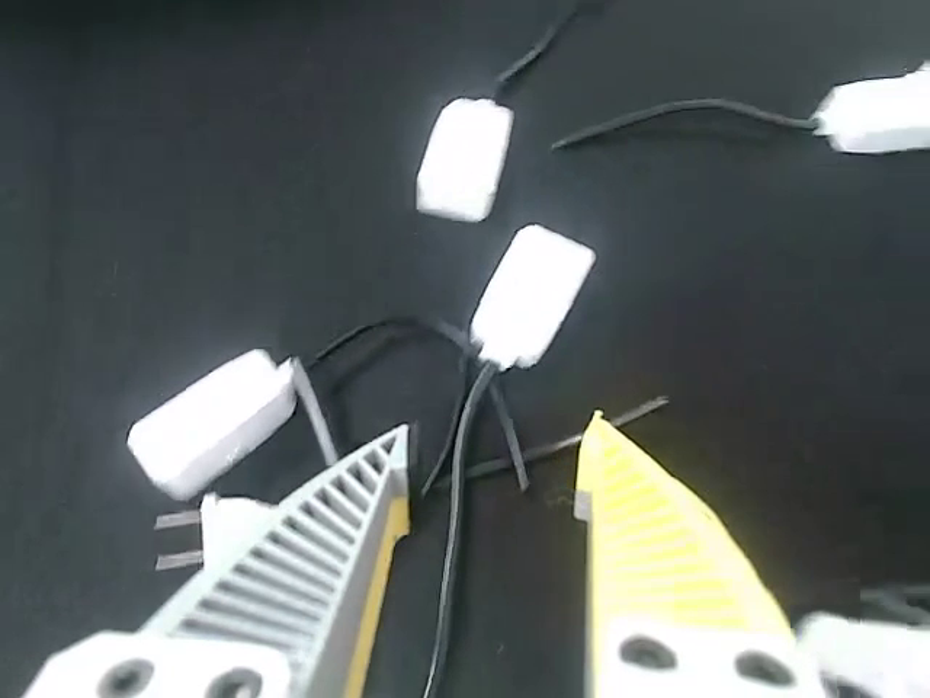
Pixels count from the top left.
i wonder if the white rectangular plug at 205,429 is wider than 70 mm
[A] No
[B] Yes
[A]

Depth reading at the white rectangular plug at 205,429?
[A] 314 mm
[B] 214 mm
[B]

